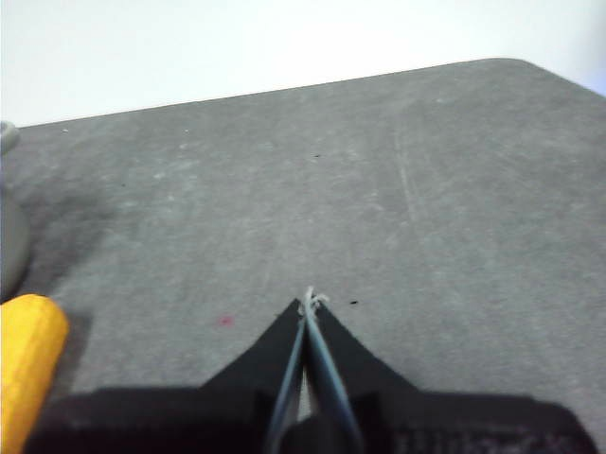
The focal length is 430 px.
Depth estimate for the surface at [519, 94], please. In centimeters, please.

57.9 centimetres

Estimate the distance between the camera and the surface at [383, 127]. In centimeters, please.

54.0 centimetres

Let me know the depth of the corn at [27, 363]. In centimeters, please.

24.6 centimetres

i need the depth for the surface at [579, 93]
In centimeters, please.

55.7 centimetres

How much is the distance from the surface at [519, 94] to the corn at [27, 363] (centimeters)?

61.2 centimetres

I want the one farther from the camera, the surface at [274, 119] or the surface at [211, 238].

the surface at [274, 119]

